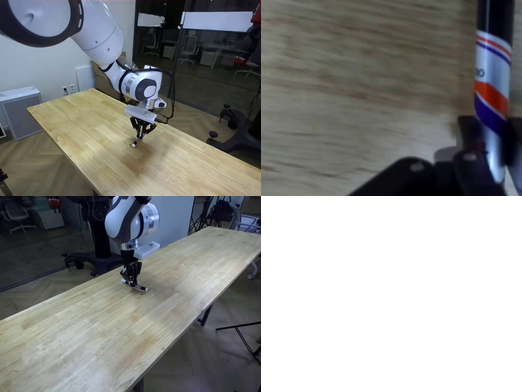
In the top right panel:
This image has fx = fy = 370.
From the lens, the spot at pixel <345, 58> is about 17.6 cm away.
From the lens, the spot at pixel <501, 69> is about 15.4 cm away.
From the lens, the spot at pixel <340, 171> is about 19.0 cm away.
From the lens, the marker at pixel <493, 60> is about 15.3 cm away.
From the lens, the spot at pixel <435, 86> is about 17.7 cm away.
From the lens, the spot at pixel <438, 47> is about 17.3 cm away.
